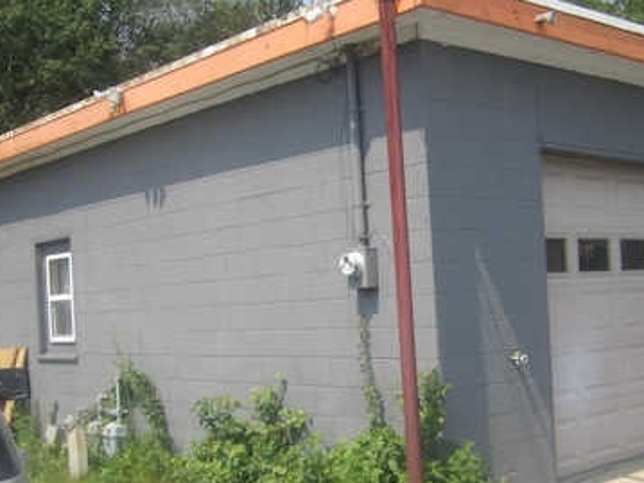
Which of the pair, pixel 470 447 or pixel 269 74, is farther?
pixel 269 74

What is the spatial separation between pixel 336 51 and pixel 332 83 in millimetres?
259

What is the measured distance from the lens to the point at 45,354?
9912 millimetres

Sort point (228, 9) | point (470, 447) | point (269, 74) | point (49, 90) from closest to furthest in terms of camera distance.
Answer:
point (470, 447) < point (269, 74) < point (49, 90) < point (228, 9)

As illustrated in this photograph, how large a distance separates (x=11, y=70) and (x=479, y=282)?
14.9m

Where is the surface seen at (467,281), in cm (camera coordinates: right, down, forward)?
(99, 27, 582)

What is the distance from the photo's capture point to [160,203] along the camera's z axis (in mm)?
7973

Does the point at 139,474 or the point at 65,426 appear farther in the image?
the point at 65,426

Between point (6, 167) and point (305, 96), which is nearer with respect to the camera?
point (305, 96)

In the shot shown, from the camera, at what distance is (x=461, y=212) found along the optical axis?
585 cm

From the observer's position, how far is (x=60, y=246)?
9.62 m

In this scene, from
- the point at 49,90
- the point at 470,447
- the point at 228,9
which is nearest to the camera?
the point at 470,447

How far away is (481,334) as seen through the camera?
5859 millimetres

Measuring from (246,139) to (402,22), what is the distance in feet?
6.35

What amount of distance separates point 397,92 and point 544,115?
170cm

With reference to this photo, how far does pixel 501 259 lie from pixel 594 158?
1.63 m

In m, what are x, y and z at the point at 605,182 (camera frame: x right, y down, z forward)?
(2.40, -0.50, 7.26)

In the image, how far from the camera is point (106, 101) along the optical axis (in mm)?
7764

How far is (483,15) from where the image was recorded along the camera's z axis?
551 cm

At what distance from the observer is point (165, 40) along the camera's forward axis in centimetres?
2126

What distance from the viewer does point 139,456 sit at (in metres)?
7.84

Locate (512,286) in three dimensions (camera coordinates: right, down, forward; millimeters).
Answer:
(1356, 319, 6092)

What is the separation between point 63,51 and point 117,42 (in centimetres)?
196
